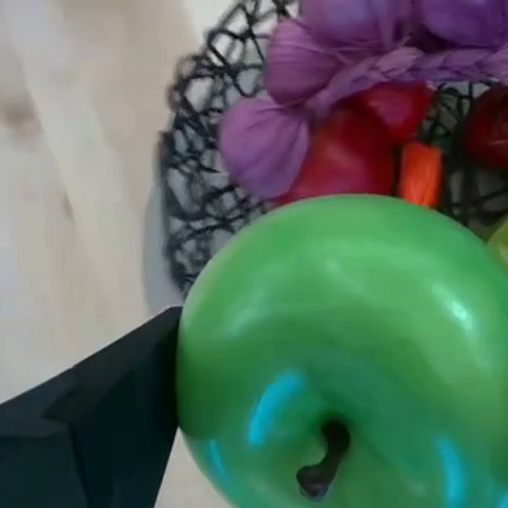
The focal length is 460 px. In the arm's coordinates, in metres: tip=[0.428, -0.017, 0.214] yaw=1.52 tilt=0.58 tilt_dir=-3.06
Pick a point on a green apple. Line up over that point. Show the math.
Green apple: pixel (366, 354)
Spot straight below the gripper: (337, 328)
Gap right in the image ≈ 0.004 m
Gap up in the image ≈ -0.006 m
Image right, in the arm's axes = (cos(yaw), sin(yaw)) = (cos(1.52), sin(1.52)) = (0.051, 0.999)
Image up, in the arm's axes = (-sin(yaw), cos(yaw)) = (-0.999, 0.051)
Move = gap right · image right + gap up · image up = 0.004 · (0.051, 0.999) + (-0.006) · (-0.999, 0.051) = (0.006, 0.004) m
Goal = tip + move = (0.428, -0.017) + (0.006, 0.004) = (0.434, -0.013) m
Distance to move = √(0.006² + 0.004²) = 0.007 m
Lined up to begin with (within 0.02 m)? 0.007 < 0.02, so yes
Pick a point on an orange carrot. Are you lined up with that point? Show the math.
Orange carrot: pixel (419, 174)
Spot straight below the gripper: (337, 328)
Gap right in the image ≈ 0.050 m
Gap up in the image ≈ 0.096 m
Image right, in the arm's axes = (cos(yaw), sin(yaw)) = (cos(1.52), sin(1.52)) = (0.051, 0.999)
Image up, in the arm's axes = (-sin(yaw), cos(yaw)) = (-0.999, 0.051)
Move = gap right · image right + gap up · image up = 0.050 · (0.051, 0.999) + 0.096 · (-0.999, 0.051) = (-0.093, 0.055) m
Goal = tip + move = (0.428, -0.017) + (-0.093, 0.055) = (0.335, 0.038) m
Distance to move = √((-0.093)² + 0.055²) = 0.108 m
Lined up (within 0.02 m)? 0.108 ≥ 0.02, so no
